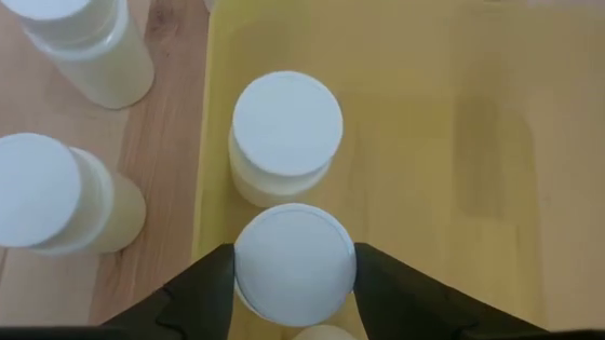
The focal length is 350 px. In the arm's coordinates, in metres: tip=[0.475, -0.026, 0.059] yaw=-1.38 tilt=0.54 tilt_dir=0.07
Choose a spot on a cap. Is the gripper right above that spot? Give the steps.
Cap: at (294, 244)
Spot straight below the gripper: (295, 256)
Gap right in the picture ≈ -0.001 m
Gap up in the picture ≈ 0.003 m
Picture right, in the arm's axes = (cos(yaw), sin(yaw)) = (cos(-1.38), sin(-1.38)) = (0.190, -0.982)
Picture up, in the arm's axes = (-sin(yaw), cos(yaw)) = (0.982, 0.190)
Move = gap right × picture right + gap up × picture up = -0.001 × (0.190, -0.982) + 0.003 × (0.982, 0.190) = (0.003, 0.002) m
New position = tip + move = (0.475, -0.026) + (0.003, 0.002) = (0.478, -0.024) m
Distance to move = √(0.003² + 0.002²) = 0.004 m
Lined up (within 0.02 m)? 0.004 < 0.02, so yes
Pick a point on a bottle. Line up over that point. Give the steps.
Bottle: at (82, 31)
Spot straight below the gripper: (295, 256)
Gap right in the picture ≈ -0.073 m
Gap up in the picture ≈ 0.078 m
Picture right, in the arm's axes = (cos(yaw), sin(yaw)) = (cos(-1.38), sin(-1.38)) = (0.190, -0.982)
Picture up, in the arm's axes = (-sin(yaw), cos(yaw)) = (0.982, 0.190)
Move = gap right × picture right + gap up × picture up = -0.073 × (0.190, -0.982) + 0.078 × (0.982, 0.190) = (0.063, 0.087) m
New position = tip + move = (0.475, -0.026) + (0.063, 0.087) = (0.538, 0.061) m
Distance to move = √(0.063² + 0.087²) = 0.107 m
Lined up before the move (within 0.02 m)? 0.107 ≥ 0.02, so no
